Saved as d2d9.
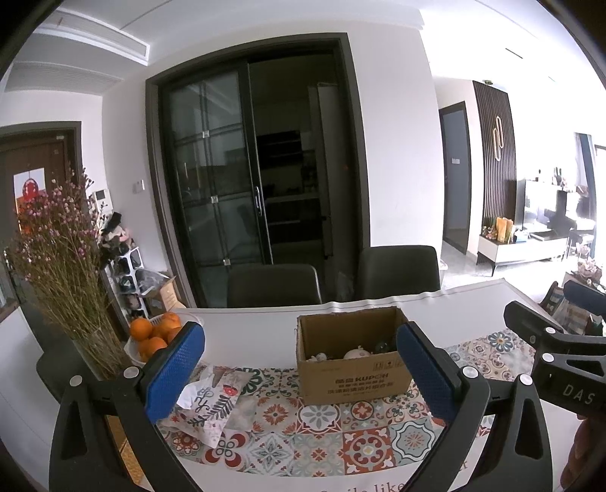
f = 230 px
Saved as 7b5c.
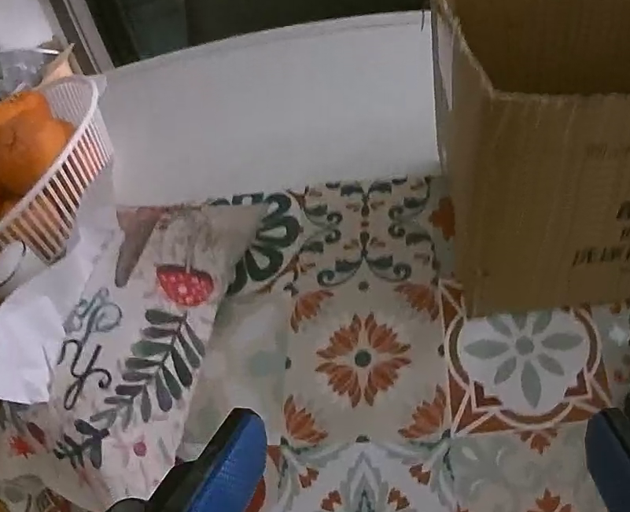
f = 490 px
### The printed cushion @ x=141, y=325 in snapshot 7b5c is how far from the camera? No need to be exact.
10in

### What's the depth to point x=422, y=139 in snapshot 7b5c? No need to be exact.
15in

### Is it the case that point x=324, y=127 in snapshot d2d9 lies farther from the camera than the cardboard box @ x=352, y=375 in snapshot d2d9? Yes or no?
yes

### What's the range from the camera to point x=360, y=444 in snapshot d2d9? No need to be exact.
13in

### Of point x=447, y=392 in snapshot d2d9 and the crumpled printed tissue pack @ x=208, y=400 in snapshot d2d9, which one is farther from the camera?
the crumpled printed tissue pack @ x=208, y=400 in snapshot d2d9

